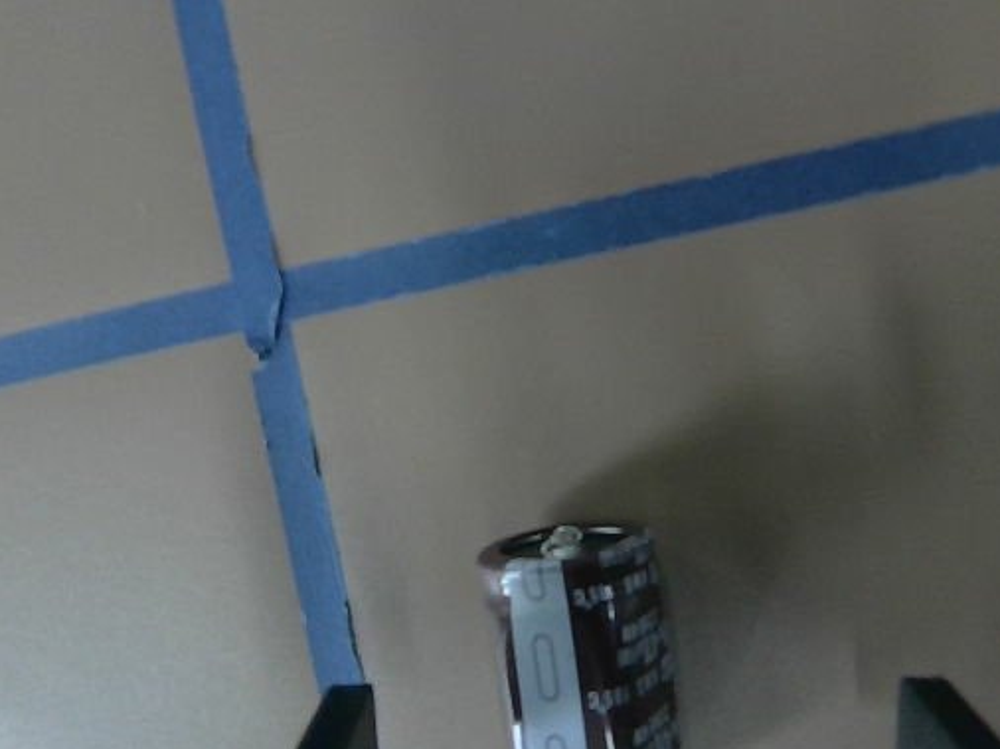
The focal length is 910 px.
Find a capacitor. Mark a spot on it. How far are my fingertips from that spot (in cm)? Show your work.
Where the fingertips would meet: at (629, 709), depth ≈ 16.0 cm
Capacitor: at (574, 589), depth ≈ 14.1 cm
Ahead = object depth − fingertip depth = 14.1 − 16.0 = -1.9 cm
Right of the fingertips ≈ -1.0 cm
Down from the fingertips ≈ -2.5 cm
Total distance = √(ahead² + right² + down²) = √((-1.9)² + (-1.0)² + (-2.5)²) = 3.3 cm
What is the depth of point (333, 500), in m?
0.177
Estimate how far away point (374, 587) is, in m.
0.177
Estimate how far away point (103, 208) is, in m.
0.180
